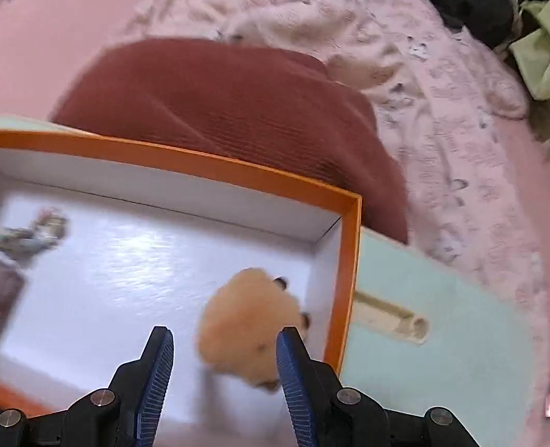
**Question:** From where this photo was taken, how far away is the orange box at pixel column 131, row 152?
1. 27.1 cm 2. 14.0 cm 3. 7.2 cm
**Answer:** 2

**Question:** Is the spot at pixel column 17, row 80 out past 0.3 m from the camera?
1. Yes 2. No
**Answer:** 1

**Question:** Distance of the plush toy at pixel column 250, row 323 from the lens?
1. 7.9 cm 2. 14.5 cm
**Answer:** 2

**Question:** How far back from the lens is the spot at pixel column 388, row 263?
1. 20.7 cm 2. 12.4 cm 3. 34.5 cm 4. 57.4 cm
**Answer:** 1

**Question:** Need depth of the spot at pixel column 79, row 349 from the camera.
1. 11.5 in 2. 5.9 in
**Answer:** 2

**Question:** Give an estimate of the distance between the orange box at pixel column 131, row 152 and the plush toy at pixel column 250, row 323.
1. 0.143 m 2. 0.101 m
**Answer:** 2

